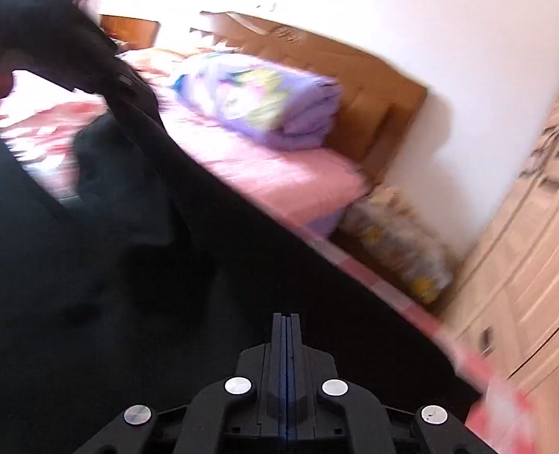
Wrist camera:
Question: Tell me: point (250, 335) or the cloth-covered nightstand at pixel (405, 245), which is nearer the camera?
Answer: Point (250, 335) is closest.

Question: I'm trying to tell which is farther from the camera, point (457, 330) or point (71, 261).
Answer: Point (457, 330) is further away.

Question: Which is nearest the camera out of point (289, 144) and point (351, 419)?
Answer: Point (351, 419) is in front.

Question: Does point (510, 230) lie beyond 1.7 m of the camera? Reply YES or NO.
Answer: NO

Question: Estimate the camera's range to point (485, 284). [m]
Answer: Its depth is about 1.043 m.

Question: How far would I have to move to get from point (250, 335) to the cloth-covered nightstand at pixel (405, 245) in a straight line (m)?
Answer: Roughly 1.325 m in a straight line.

